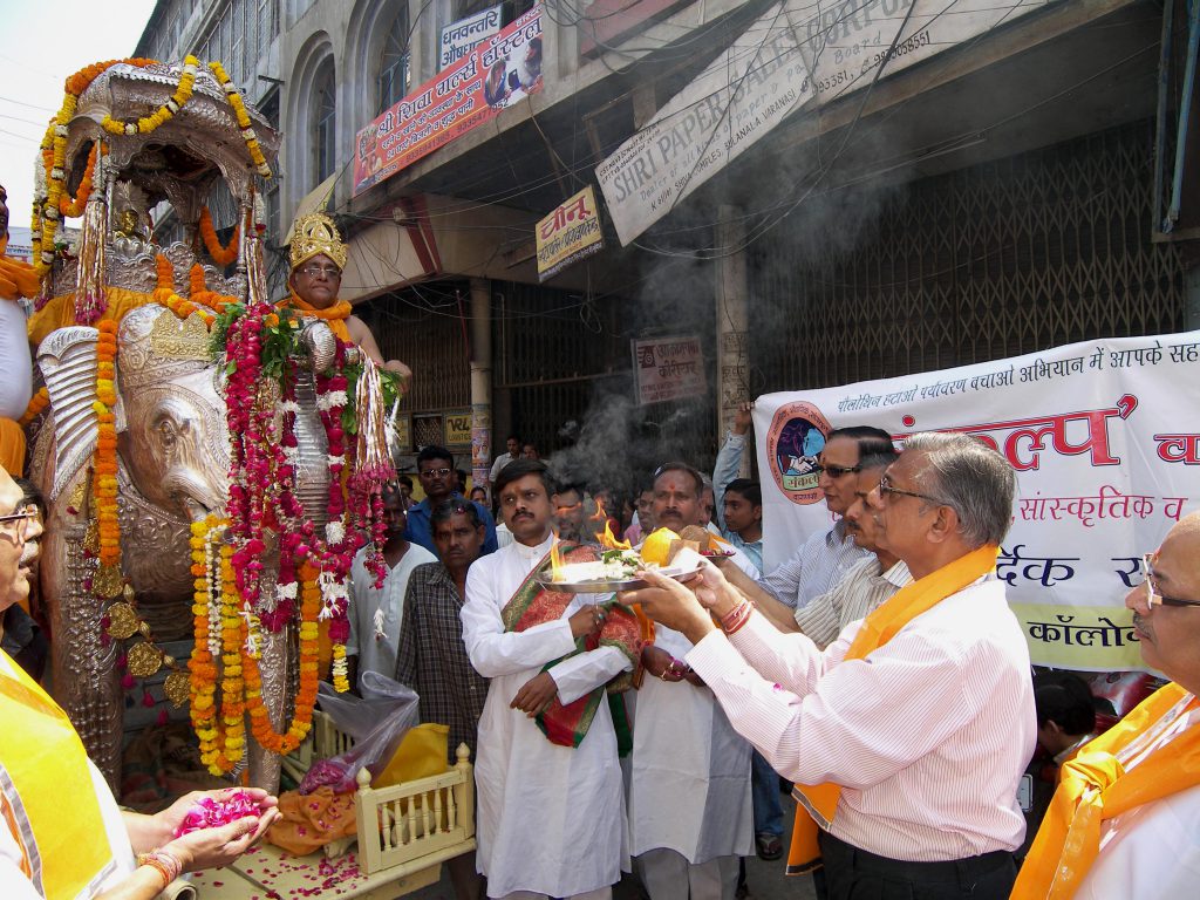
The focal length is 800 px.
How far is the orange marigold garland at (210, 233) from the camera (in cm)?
425.8
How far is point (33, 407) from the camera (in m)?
3.60
